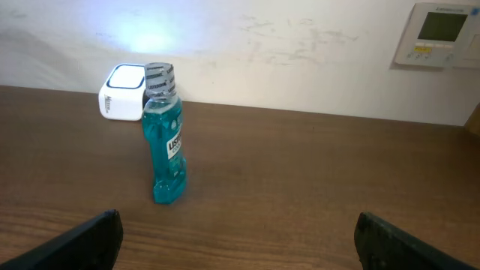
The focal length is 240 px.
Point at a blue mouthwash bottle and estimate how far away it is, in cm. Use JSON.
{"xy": [162, 118], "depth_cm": 26.5}
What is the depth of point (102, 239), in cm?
8.2
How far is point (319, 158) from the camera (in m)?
0.450
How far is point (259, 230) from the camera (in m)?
0.300
